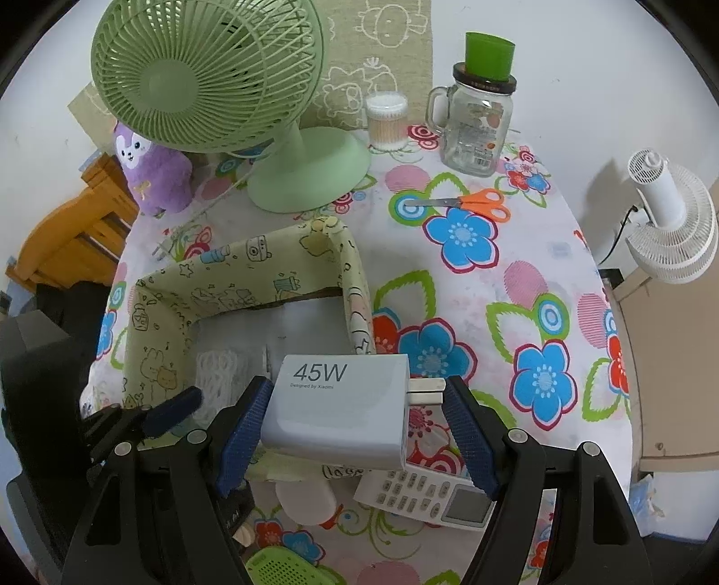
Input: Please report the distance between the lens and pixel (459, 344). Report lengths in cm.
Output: 23.7 cm.
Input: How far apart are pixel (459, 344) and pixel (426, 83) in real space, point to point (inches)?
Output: 14.7 in.
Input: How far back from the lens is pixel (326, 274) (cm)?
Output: 22.5 cm.
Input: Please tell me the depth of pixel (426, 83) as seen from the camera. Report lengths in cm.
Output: 30.3 cm.
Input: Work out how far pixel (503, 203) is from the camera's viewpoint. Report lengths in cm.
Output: 29.0 cm.
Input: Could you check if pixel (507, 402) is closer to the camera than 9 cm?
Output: Nope.
